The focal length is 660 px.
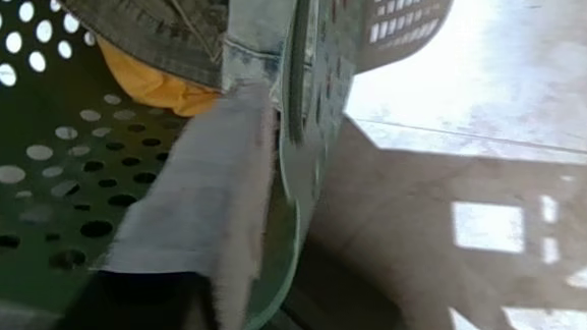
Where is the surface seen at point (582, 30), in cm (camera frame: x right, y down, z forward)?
(24.6, -11.4, 52.4)

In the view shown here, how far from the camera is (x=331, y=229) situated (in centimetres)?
70.0

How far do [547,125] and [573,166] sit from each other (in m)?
0.047

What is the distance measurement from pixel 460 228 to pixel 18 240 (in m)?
0.399

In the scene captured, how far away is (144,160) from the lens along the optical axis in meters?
0.484

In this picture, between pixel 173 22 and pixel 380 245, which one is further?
pixel 380 245

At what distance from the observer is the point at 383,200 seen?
26.12 inches

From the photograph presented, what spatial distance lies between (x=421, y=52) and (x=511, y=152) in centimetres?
12.6

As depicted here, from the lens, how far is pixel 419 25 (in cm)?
57.5

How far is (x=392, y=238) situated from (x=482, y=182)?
0.382 feet

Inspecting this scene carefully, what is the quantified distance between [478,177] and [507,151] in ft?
0.129

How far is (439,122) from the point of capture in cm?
60.7

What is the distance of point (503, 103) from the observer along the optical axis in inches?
22.68

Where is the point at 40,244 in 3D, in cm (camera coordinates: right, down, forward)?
(-14.4, 4.6, 41.1)

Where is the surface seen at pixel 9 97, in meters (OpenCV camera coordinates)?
(-0.197, -0.049, 0.496)

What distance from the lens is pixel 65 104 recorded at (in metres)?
0.522

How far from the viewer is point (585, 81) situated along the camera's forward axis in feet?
1.775

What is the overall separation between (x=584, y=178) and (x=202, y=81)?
0.352 m

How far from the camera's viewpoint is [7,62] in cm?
50.0
